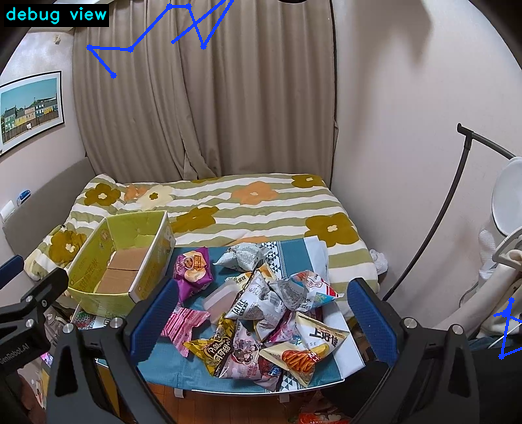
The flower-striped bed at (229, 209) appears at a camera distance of 110.6 cm.
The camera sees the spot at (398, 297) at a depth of 73.5 cm.
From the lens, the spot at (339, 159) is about 135.2 cm away.
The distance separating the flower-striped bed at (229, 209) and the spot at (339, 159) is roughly 88.9 cm.
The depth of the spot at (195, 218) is 103.8 cm.
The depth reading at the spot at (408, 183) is 68.4 cm.
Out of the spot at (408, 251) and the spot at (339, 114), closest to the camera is the spot at (408, 251).
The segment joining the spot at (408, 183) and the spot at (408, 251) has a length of 29.5 cm.
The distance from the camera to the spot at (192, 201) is 121.0 cm.
